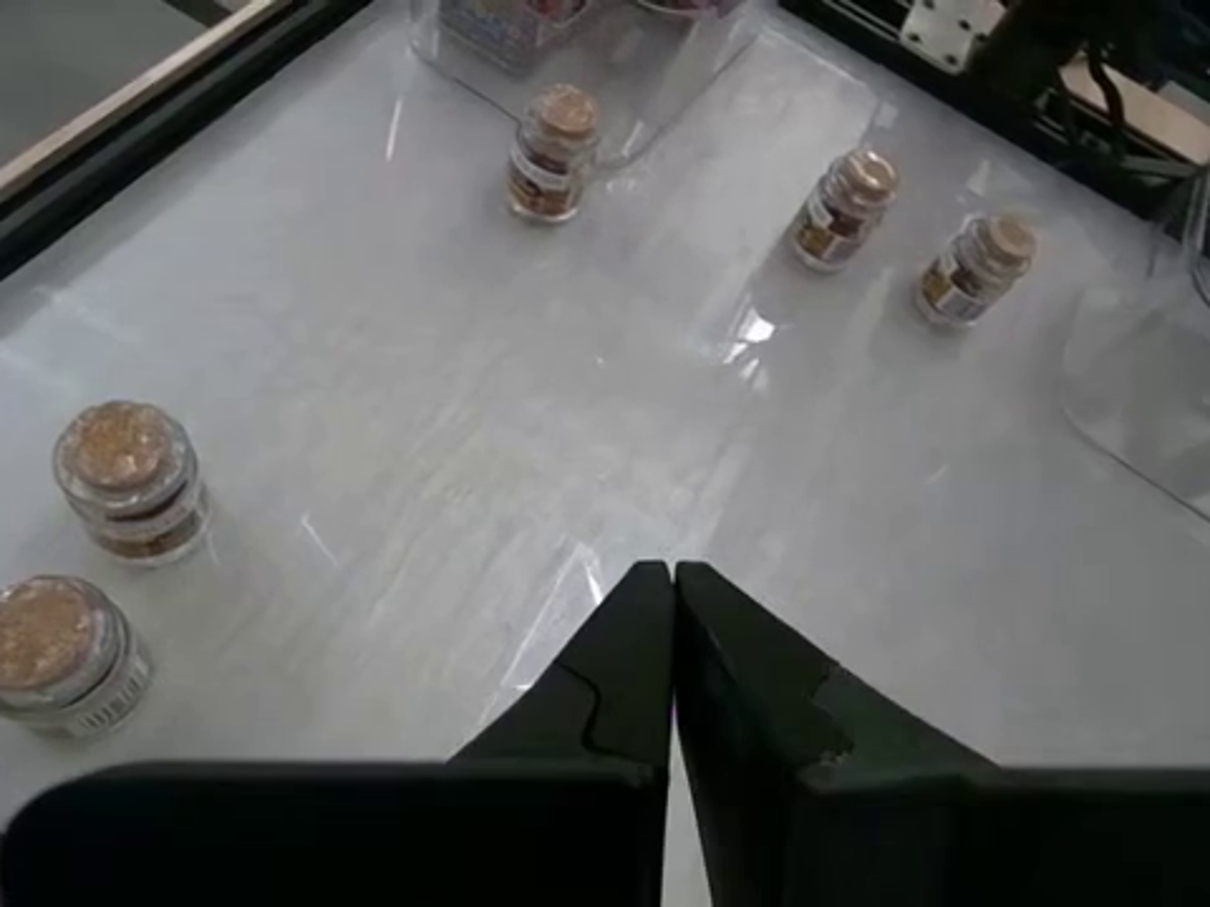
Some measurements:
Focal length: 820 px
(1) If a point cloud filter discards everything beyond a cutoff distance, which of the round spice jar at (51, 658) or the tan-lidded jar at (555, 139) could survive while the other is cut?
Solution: the round spice jar
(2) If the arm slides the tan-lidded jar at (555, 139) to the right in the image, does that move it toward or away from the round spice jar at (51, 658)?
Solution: away from
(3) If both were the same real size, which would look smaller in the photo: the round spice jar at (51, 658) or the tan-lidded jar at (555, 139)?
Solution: the tan-lidded jar
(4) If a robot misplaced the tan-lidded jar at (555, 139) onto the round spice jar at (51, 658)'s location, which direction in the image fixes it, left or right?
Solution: right
